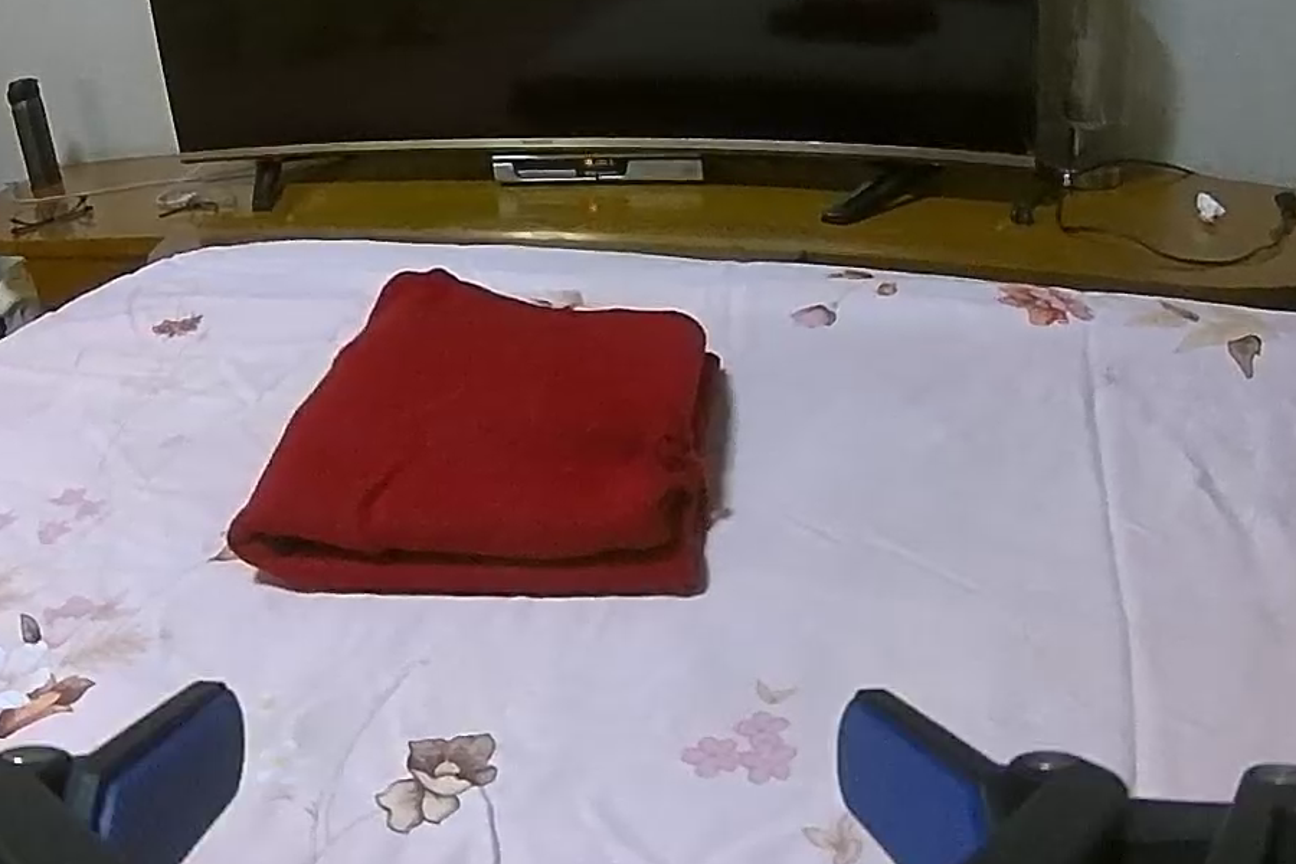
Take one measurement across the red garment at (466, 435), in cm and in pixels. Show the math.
Actual size ≈ 21.1 cm
Edges: (288, 426), (702, 448)
Apparent size = sqrt((702 - 288)^2 + (448 - 426)^2) = 415 px
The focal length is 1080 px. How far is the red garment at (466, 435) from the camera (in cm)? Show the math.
Depth = focal length * actual size / apparent size = 1080 * 21.1 / 415 = 54.9 cm
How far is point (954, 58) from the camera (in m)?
1.030
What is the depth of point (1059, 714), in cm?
36.7
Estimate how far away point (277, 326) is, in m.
0.762
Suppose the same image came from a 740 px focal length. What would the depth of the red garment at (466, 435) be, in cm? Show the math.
Depth = focal length * actual size / apparent size = 740 * 21.1 / 415 = 37.6 cm
